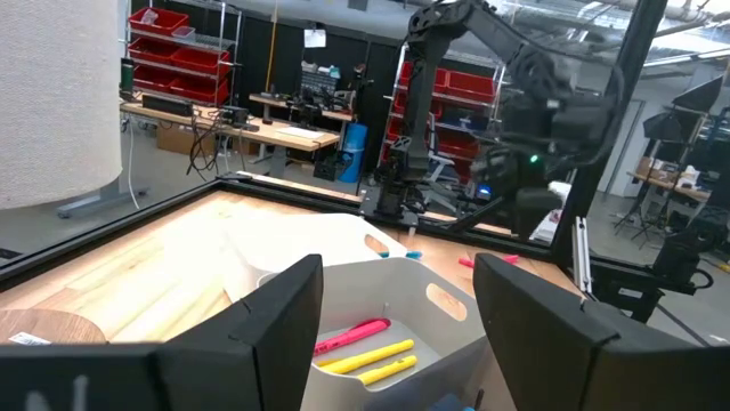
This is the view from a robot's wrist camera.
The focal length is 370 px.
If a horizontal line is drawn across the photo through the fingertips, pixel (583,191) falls above it.
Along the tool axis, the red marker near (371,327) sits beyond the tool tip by 24 cm.
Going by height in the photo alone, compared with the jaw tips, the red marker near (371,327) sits lower.
